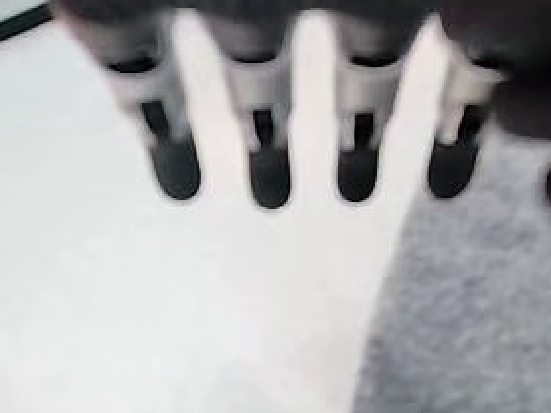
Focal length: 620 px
What's the camera depth reading for pixel [303, 249]? [mm] Tell me briefly.
Depth: 747 millimeters.
Determine whether pixel [548, 340] is positioned farther from the camera than pixel [2, 159].
no
Do you think pixel [46, 72] or pixel [153, 34] is closer to the camera? Tell me briefly.
Closer: pixel [153, 34]
Distance of pixel [76, 99] from the lens? [mm] Tell me briefly.
It's about 985 millimeters away.
So how far away from us is pixel [32, 78] in this picture? [mm] Tell me briefly.
It's roughly 1034 millimeters from the lens.
